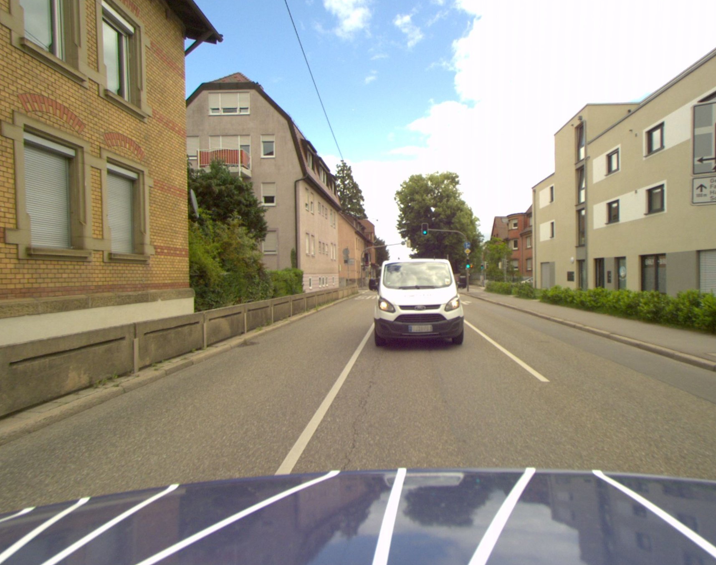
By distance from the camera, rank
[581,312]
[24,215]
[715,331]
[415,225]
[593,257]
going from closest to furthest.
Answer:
[24,215]
[715,331]
[581,312]
[593,257]
[415,225]

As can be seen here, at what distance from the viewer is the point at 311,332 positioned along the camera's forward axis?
11921 mm

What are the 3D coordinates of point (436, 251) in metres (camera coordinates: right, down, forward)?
(12.08, -4.62, 55.55)

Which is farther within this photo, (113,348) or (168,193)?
(168,193)

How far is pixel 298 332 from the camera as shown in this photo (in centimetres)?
1235

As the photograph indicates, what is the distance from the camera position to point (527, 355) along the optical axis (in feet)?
25.6

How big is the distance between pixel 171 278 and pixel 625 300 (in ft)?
44.4

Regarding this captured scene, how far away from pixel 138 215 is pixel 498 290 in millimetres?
25087

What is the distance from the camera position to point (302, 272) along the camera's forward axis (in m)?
22.2

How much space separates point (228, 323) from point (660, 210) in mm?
19477

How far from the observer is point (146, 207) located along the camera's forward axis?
31.6ft

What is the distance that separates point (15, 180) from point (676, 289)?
21.2 meters

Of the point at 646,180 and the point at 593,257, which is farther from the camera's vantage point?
the point at 593,257

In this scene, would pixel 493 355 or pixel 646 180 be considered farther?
pixel 646 180

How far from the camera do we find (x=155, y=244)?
32.6ft

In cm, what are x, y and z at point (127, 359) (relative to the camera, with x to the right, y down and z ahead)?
(-353, 120, 643)

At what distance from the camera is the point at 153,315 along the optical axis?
971 centimetres

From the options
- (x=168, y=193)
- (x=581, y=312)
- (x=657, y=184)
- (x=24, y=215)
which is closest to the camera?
(x=24, y=215)

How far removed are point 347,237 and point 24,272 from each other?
4160 centimetres

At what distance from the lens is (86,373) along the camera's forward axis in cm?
570

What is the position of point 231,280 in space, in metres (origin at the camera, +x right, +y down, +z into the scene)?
(-4.32, -0.07, 14.03)

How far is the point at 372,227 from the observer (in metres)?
73.2

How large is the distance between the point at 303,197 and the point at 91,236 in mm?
16087
